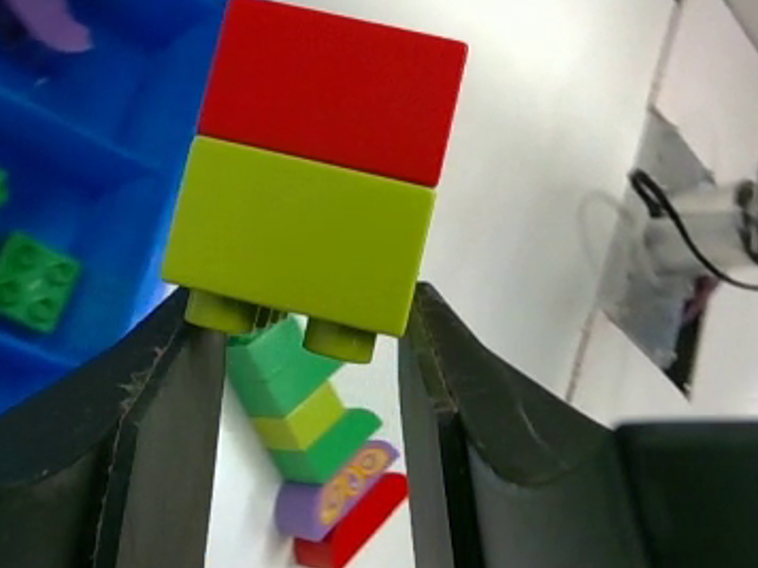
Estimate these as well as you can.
Where along the depth axis is the green end brick located at x=35, y=277, counting from the camera (metres)? Just the number.
0.330
What does the yellow-green brick located at x=277, y=230 measure across (metres)? Just the number.
0.019
What's your best estimate of how long the yellow-green brick located at x=277, y=230 is (metres)? Just the number.
0.031
How far is the purple brick located at x=309, y=511 to the yellow-green brick located at x=277, y=230 (metres)? Just the number.
0.321
Identify the one closer to the camera: the purple brick located at x=309, y=511 or the yellow-green brick located at x=277, y=230.
yellow-green brick
